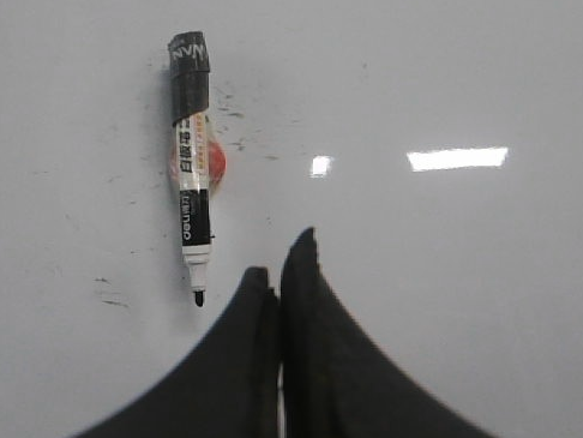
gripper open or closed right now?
It looks closed or very nearly closed.
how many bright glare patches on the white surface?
Two
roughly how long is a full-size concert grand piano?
A concert grand is about 2.7 m long.
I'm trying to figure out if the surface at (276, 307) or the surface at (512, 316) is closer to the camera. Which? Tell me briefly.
I'd say the surface at (276, 307).
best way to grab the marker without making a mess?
Hold it by the barrel and keep the exposed tip off anything you don't want inked.
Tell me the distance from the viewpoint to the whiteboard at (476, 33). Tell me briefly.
Roughly 327 mm.
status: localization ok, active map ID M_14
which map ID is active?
M_14
